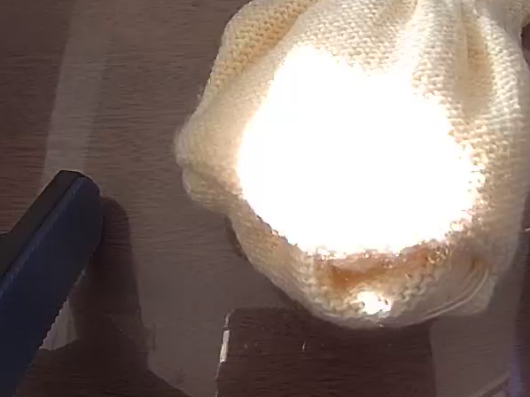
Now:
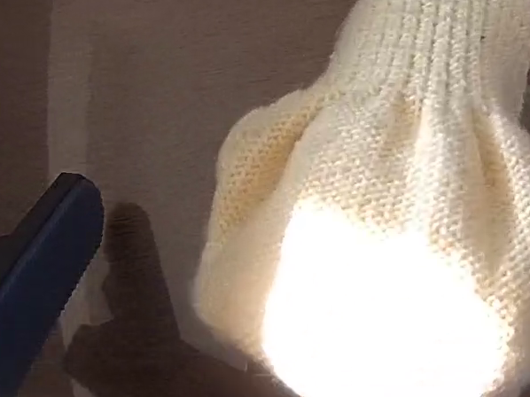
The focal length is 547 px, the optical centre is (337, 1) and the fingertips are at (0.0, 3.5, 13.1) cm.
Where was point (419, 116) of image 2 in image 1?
[415, 5]
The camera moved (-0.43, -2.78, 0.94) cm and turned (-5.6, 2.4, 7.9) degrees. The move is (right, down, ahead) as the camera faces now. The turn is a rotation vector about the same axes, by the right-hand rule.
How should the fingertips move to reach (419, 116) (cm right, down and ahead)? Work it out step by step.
Same point in image 1: (415, 5)
Lens distortion: small
With the camera's turn undone = (415, 5) rotated by (5.6, -2.4, -7.9) degrees = (388, -58)
Shift in y = -58 - 116 = -174 px
Pixels from centre = -58 - 1 = -59 px
Depth = (focal length * move down - pixels from centre * move ahead) / shift = (547 * (-2.78) - (-59) * 0.94) / (-174) = (-1520.66 - (-55.46)) / (-174) = -1465.2 / (-174) = 8.4 cm
Right of the camera = (x - centre x) * depth / focal length = (419 - 337) * 8.4 / 547 = 1.3 cm
Down from the camera = (y - centre y) * depth / focal length = (116 - 1) * 8.4 / 547 = 1.8 cm
From the fingertips = (right, down, depth) - fingertips = (1.3, 1.8, 8.4) - (0.0, 3.5, 13.1) = (1.3, -1.7, -4.7) cm
Between the fingers? no
